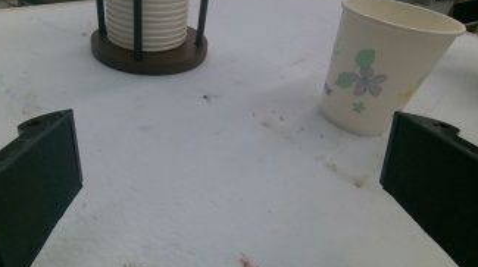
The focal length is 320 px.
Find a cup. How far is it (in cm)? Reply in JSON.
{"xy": [394, 37], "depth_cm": 18.2}
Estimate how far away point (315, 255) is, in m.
0.140
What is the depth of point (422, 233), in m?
0.158
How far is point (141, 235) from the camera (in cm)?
13.7
